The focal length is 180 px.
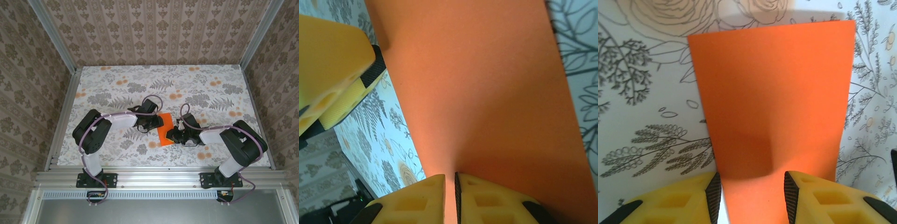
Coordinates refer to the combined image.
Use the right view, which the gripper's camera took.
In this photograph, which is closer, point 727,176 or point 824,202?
point 824,202

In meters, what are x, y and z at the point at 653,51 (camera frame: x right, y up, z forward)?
(-0.035, 0.023, 0.067)

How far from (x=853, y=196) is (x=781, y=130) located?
0.159 ft

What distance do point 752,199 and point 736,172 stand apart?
0.023m

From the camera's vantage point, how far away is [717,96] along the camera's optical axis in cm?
8.2

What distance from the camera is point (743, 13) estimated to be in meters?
0.080

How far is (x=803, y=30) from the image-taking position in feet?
0.314

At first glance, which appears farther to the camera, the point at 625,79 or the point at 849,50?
the point at 849,50

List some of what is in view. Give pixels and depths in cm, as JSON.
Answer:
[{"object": "sheet", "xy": [775, 93], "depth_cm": 9.6}]

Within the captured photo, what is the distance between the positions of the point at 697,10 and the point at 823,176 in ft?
0.453

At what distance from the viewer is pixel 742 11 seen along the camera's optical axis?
0.261 ft

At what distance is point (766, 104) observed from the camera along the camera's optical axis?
95 mm

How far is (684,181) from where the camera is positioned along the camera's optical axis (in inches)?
3.09

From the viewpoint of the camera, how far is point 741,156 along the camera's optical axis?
0.316 ft

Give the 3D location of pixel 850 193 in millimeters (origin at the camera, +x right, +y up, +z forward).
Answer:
(38, -30, 67)

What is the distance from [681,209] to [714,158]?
0.033 m

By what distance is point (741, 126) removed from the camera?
0.300 feet

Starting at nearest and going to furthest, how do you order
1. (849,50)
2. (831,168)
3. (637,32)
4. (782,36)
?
1. (637,32)
2. (782,36)
3. (849,50)
4. (831,168)
